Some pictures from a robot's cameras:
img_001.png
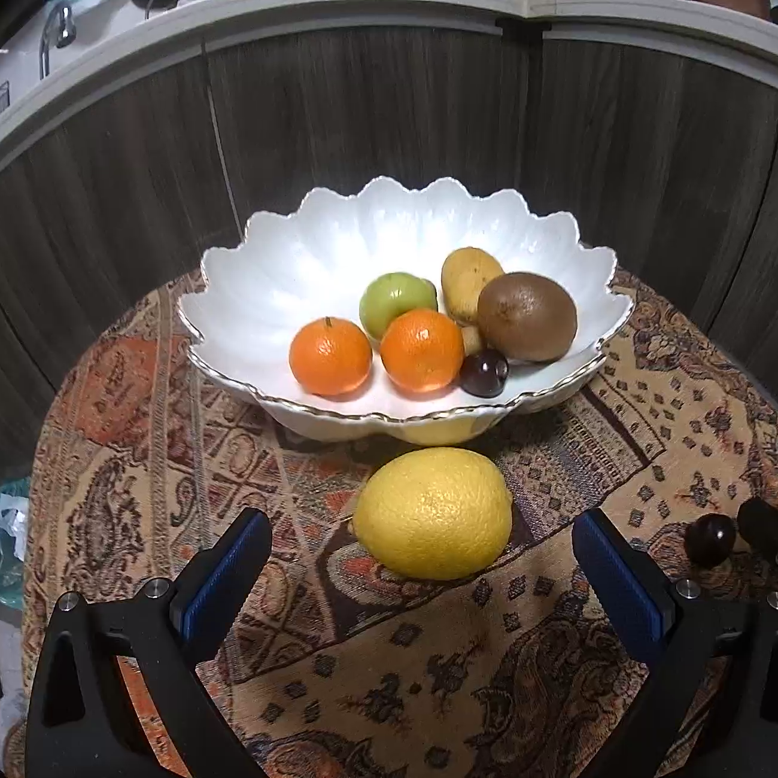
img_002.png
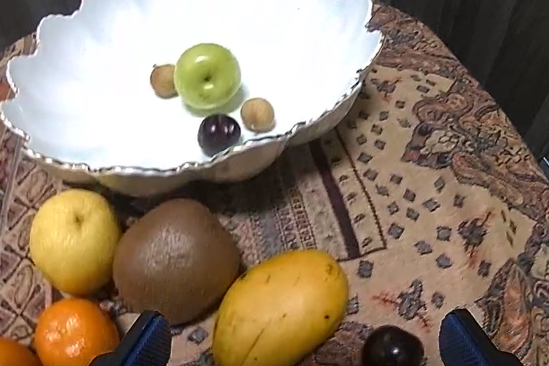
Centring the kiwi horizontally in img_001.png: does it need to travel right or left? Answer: left
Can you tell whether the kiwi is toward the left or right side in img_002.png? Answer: left
